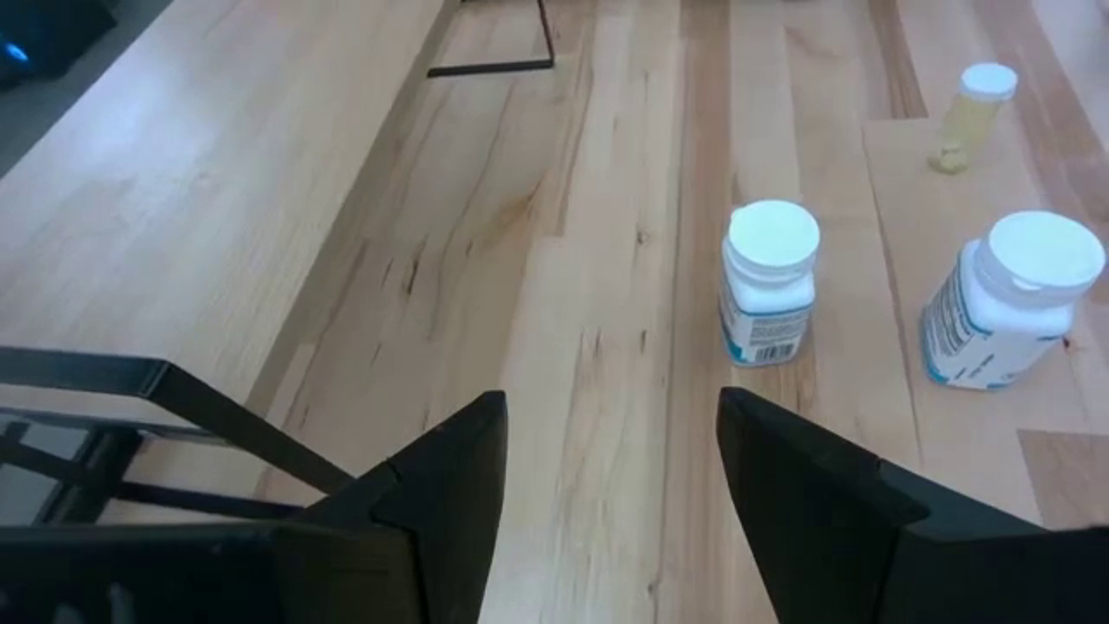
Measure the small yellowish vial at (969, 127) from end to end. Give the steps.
True span ≈ 6.5 cm
Endpoints: (950, 172), (997, 64)
Apparent span = √((997 - 950)² + (172 - 64)²) = 118 px
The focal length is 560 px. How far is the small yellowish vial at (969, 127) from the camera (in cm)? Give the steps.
Distance from the camera = focal length × true span / apparent span = 560 × 6.5 / 118 = 30.8 cm
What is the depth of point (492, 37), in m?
0.533
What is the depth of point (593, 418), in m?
0.306
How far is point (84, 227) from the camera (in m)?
0.236
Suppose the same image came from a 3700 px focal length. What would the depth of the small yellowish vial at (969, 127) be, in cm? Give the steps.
Distance from the camera = focal length × true span / apparent span = 3700 × 6.5 / 118 = 203.8 cm
